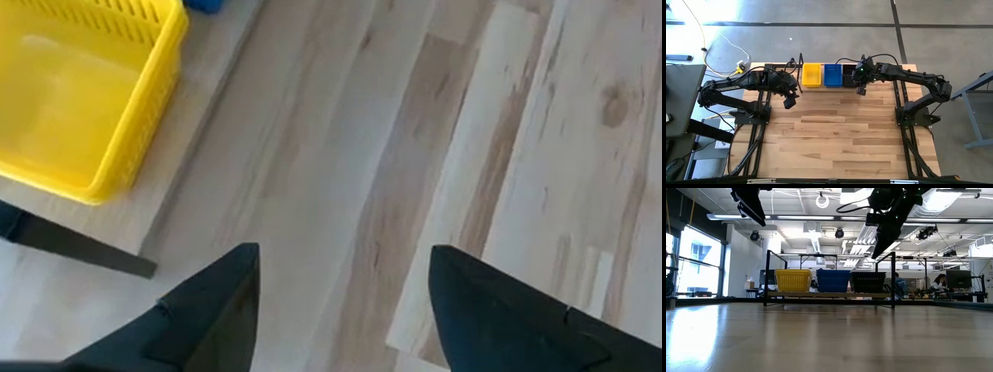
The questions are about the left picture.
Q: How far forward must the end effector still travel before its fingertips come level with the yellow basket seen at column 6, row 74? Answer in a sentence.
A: Ignoring sideways offset, the yellow basket seen at column 6, row 74 is ahead of the fingertips along the tool axis by 21.8 cm.
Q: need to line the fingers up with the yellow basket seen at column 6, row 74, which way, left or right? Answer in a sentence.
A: The yellow basket seen at column 6, row 74 is positioned to the gripper's left.
